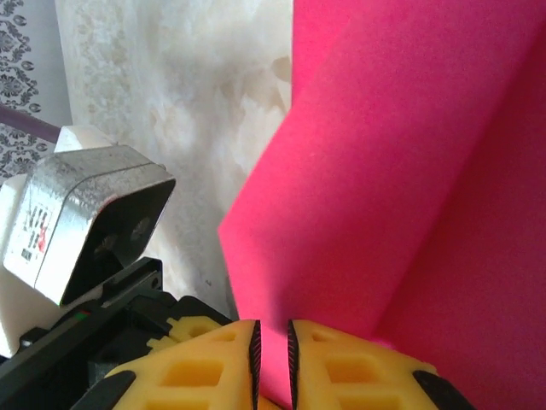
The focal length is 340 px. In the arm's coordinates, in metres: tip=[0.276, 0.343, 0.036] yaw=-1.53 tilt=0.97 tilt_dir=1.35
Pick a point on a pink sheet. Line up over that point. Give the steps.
Pink sheet: at (427, 252)
Where the gripper would land: (337, 308)
Offset right in the picture: about 0.027 m
Offset up in the picture: about 0.028 m
Picture right, in the arm's axes = (cos(yaw), sin(yaw)) = (cos(-1.53), sin(-1.53)) = (0.041, -0.999)
Picture up, in the arm's axes = (-sin(yaw), cos(yaw)) = (0.999, 0.041)
Move = offset right * picture right + offset up * picture up = 0.027 * (0.041, -0.999) + 0.028 * (0.999, 0.041) = (0.029, -0.026) m
New position = tip + move = (0.276, 0.343) + (0.029, -0.026) = (0.305, 0.317) m
Distance to move = sqrt(0.029^2 + (-0.026)^2) = 0.039 m
Lined up before moving (within 0.02 m)? 0.039 >= 0.02, so no
